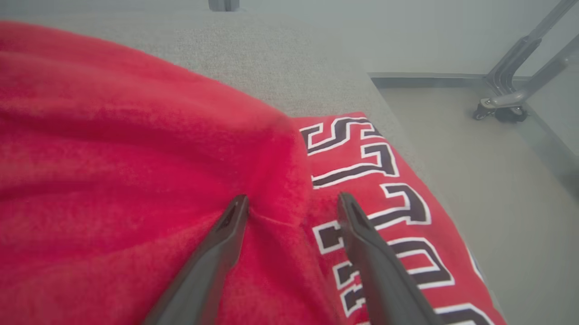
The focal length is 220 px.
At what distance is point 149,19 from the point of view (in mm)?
229

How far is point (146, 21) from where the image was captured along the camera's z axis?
22.6 centimetres

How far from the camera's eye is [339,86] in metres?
0.20

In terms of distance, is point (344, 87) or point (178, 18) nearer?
point (344, 87)

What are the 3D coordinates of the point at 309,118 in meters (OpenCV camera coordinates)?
(0.014, -0.046, 0.168)

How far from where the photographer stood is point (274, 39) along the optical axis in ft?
0.76

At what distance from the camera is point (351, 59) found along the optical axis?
23.1cm

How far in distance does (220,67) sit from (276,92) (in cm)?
5.7

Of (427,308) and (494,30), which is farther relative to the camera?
(494,30)

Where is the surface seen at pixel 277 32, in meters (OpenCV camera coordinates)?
(-0.013, -0.161, 0.242)

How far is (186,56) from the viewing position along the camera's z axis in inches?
7.69

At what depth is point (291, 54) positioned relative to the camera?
0.22 m

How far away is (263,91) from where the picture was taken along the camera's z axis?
0.18 metres

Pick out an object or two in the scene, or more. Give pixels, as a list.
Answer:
- garment (112, 157)
- caster (500, 112)

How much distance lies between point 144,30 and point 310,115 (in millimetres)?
192

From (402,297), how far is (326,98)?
0.16 metres

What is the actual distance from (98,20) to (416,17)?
0.67 meters
